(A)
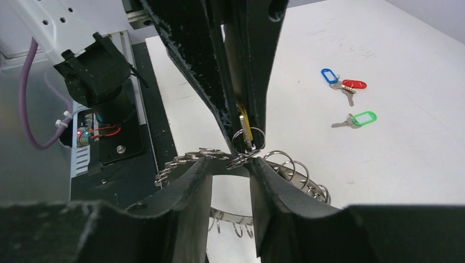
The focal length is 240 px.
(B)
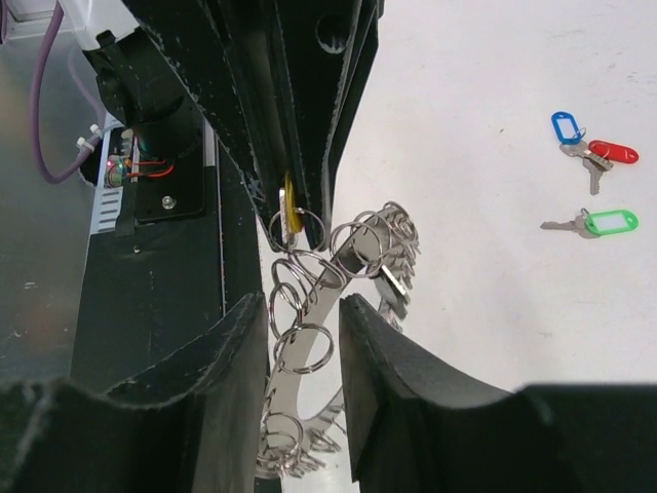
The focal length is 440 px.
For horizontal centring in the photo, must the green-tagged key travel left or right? left
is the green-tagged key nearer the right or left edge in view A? right
